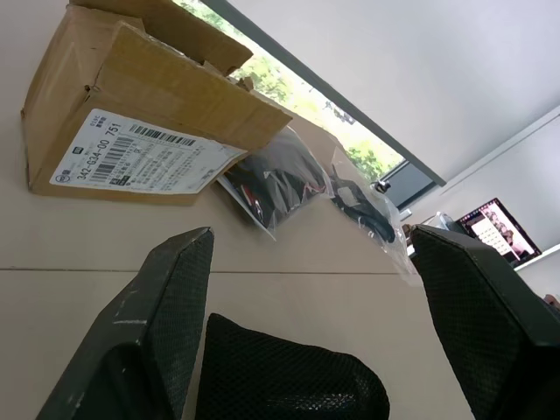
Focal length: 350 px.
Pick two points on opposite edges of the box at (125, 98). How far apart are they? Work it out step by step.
True size ≈ 17.7 cm
Endpoints: (28, 91), (282, 110)
Apparent size = √((282 − 28)² + (110 − 91)²) = 255 px
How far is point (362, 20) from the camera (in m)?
0.78
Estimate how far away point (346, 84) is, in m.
0.91
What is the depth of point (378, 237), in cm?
64.6
